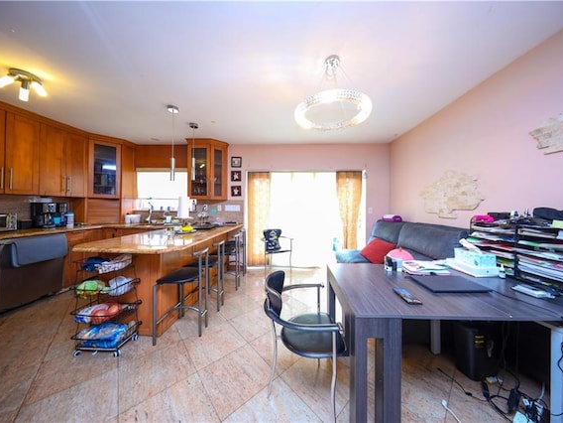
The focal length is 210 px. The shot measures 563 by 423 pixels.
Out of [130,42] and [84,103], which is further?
[84,103]

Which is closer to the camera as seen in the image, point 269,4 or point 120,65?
point 269,4

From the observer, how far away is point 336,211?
4354 millimetres

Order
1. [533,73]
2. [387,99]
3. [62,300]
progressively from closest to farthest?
[533,73] < [387,99] < [62,300]

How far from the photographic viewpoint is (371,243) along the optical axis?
3.15 meters

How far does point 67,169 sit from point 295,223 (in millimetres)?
3914

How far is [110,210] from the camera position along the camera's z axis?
407 centimetres

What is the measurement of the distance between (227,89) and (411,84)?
1.90m

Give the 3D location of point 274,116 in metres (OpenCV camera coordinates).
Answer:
(-0.08, -1.30, 2.89)

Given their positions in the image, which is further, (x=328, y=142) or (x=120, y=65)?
(x=328, y=142)

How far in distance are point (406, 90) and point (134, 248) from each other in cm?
303

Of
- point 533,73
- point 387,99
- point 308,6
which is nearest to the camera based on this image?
point 308,6

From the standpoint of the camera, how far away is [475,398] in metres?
1.29

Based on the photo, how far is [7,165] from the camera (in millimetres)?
2713

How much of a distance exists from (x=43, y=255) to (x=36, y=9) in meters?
2.57

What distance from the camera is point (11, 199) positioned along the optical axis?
305 centimetres

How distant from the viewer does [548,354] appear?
1305 millimetres

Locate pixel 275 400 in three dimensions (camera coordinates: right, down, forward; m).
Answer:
(-0.03, 1.20, 1.34)

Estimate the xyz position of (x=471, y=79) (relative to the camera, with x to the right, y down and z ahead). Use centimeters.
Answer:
(185, -127, 194)

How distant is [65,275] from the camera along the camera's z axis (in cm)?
310

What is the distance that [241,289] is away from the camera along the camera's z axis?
3200 mm

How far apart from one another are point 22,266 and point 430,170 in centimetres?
517

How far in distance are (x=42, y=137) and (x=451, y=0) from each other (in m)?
4.74
